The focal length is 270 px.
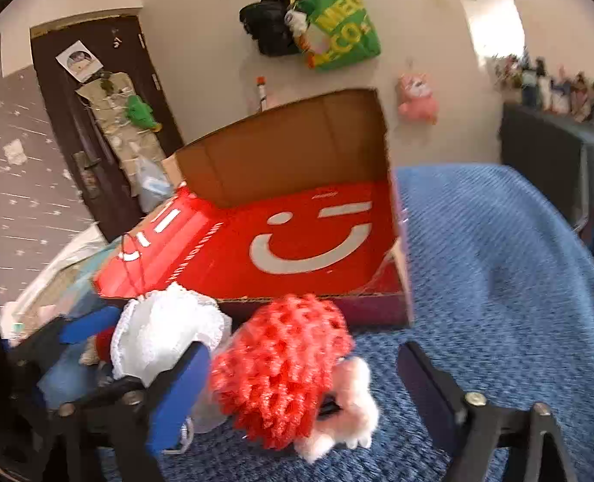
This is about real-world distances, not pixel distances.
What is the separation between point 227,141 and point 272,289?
0.272m

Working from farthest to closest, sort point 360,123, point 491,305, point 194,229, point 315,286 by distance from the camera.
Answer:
point 194,229, point 360,123, point 315,286, point 491,305

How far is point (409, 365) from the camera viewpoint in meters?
0.094

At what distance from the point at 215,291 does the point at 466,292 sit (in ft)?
0.728

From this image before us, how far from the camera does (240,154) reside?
0.395m

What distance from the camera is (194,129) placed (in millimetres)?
1505

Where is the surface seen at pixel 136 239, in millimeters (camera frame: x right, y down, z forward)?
(-245, -10, 353)

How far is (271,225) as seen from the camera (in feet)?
1.100

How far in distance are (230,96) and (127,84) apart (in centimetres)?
64.4

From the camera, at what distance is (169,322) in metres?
0.128

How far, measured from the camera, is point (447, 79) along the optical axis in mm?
879

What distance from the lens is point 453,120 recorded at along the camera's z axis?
980 mm

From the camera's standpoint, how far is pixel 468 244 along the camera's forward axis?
7.72 inches

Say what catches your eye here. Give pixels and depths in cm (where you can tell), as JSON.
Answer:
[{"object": "red mesh pouf", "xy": [279, 370]}, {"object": "box", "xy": [314, 241], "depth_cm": 27.2}, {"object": "white fluffy toy", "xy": [344, 413], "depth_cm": 10.6}]

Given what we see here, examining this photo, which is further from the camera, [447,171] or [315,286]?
[447,171]

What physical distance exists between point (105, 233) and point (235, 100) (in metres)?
0.979

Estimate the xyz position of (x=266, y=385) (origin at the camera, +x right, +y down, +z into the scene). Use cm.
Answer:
(-1.3, 5.8, 9.5)

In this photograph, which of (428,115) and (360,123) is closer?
(360,123)
